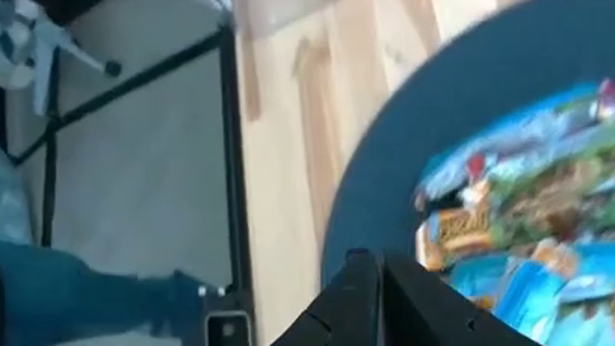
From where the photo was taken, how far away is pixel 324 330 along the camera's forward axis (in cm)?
6.8

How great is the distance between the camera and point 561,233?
0.26 m

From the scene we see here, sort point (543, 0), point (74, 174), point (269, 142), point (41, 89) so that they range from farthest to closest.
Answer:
point (41, 89)
point (74, 174)
point (269, 142)
point (543, 0)

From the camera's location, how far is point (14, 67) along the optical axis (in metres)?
2.41

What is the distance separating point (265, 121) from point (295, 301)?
0.515 ft

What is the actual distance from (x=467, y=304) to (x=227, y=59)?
437 millimetres

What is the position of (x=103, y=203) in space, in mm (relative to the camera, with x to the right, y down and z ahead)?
(-766, 115, 1908)

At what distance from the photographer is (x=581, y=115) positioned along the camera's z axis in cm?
26.5

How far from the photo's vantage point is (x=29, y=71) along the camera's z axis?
238.8cm

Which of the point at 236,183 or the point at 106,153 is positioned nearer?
the point at 236,183

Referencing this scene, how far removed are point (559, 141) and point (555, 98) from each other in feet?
0.10

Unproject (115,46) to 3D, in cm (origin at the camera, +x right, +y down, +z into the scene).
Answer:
(-79.6, -52.8, 212.5)

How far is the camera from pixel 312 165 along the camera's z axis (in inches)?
15.57

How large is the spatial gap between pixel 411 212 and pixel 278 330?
0.14 m

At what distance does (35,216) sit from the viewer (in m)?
2.15

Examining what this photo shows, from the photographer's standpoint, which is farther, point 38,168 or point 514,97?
point 38,168

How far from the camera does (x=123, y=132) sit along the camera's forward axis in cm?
195.0

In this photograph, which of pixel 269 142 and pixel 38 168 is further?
pixel 38 168

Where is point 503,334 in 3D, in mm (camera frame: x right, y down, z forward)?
(27, 22, 66)

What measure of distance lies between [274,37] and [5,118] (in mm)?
2438

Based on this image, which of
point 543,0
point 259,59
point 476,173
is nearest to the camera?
point 476,173

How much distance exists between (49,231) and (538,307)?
2.18 meters

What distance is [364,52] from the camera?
39.3 cm
